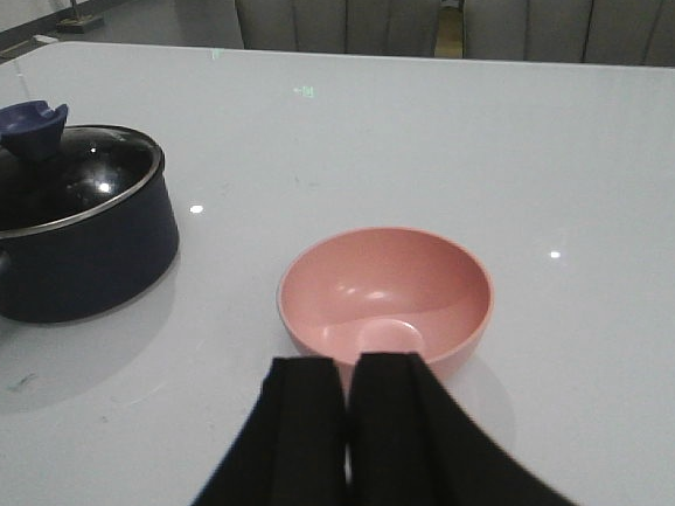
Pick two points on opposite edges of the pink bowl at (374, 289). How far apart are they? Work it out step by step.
Actual size: about 12.9 cm
Edges: (279, 309), (492, 299)
Apparent size = sqrt((492 - 279)^2 + (309 - 299)^2) = 213 px
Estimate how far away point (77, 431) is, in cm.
35.8
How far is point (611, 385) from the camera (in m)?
0.36
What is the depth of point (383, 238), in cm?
41.4
